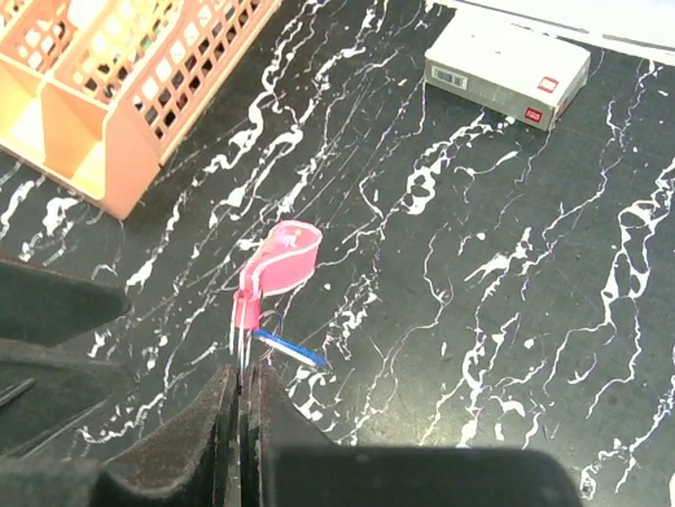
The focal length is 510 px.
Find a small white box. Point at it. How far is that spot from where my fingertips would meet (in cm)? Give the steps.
Where the fingertips would meet: at (242, 373), depth ≈ 14.9 cm
Small white box: at (524, 74), depth ≈ 39.1 cm
Ahead = object depth - fingertip depth = 39.1 - 14.9 = 24.2 cm
Right of the fingertips ≈ 20.5 cm
Down from the fingertips ≈ -20.4 cm
Total distance = sqrt(ahead^2 + right^2 + down^2) = sqrt(24.2^2 + 20.5^2 + (-20.4)^2) = 37.7 cm
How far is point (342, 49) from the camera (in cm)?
48.0
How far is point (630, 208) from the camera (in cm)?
37.7
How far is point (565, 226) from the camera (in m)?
0.385
